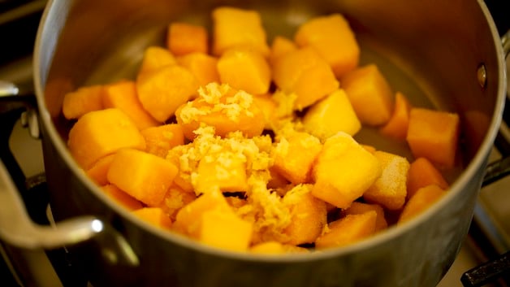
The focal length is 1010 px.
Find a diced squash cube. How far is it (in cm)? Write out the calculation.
Location: (102, 136)
Edges: (68, 145), (136, 126)
Apparent size = sqrt((136 - 68)^2 + (145 - 126)^2) = 71 px
True size: about 2.8 cm
Distance from the camera = focal length * true size / apparent size = 1010 * 2.8 / 71 = 39.8 cm
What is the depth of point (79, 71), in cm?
45.7
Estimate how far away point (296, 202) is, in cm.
39.3
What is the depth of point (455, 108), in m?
0.46
